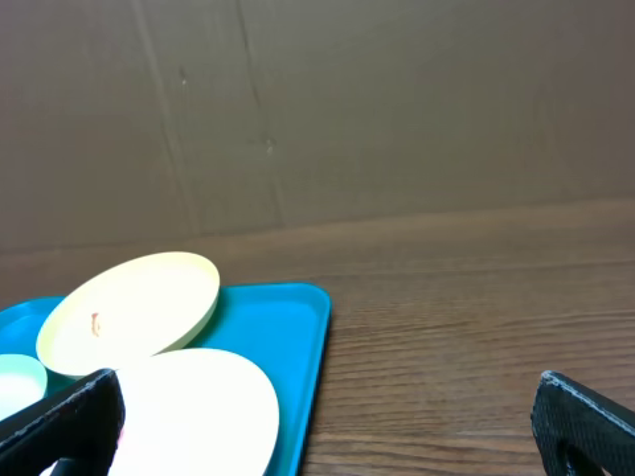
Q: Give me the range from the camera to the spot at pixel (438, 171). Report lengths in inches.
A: 22.6 in.
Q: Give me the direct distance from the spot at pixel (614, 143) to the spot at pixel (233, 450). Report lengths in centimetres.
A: 54.8 cm.
